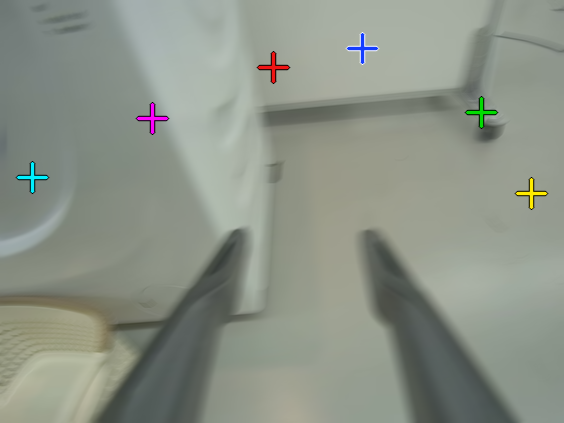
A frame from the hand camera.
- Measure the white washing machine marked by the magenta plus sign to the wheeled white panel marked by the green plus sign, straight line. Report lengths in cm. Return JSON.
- {"result_cm": 85.3}
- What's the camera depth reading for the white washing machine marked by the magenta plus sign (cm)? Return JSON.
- {"result_cm": 23.2}
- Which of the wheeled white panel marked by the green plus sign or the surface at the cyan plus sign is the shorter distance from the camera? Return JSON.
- {"result": "surface at the cyan plus sign"}
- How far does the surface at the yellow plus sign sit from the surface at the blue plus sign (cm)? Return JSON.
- {"result_cm": 53.5}
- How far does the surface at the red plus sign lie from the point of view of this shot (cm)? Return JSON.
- {"result_cm": 79.9}
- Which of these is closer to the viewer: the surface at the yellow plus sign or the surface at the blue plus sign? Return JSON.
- {"result": "surface at the yellow plus sign"}
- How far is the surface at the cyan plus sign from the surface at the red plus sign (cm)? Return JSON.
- {"result_cm": 65.9}
